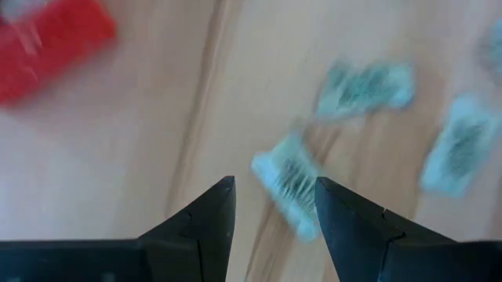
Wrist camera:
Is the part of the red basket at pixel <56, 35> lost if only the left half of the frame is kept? No
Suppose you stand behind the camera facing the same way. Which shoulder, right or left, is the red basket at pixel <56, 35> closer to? Left
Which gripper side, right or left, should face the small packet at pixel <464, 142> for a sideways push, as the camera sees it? Right
